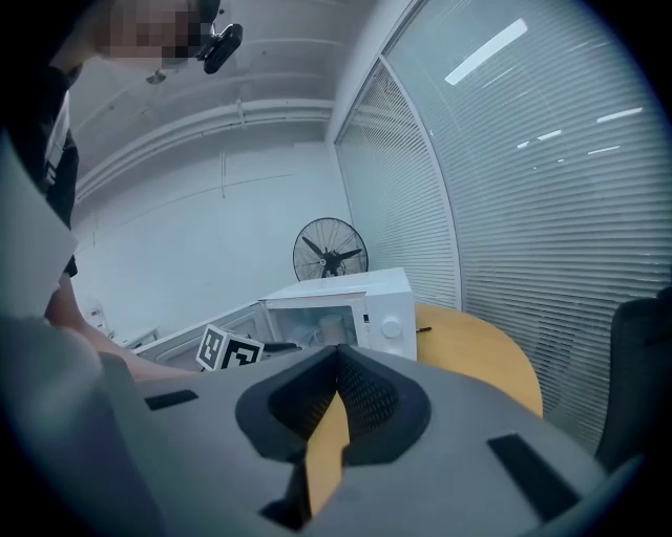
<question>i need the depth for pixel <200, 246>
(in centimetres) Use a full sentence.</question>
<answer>The estimated depth of pixel <200, 246> from the camera is 142 centimetres.</answer>
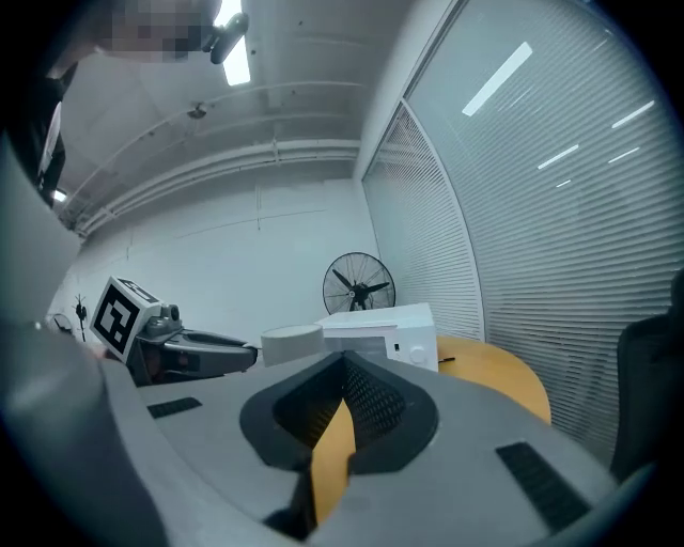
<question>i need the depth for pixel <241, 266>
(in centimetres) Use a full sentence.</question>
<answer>The estimated depth of pixel <241, 266> from the camera is 172 centimetres.</answer>
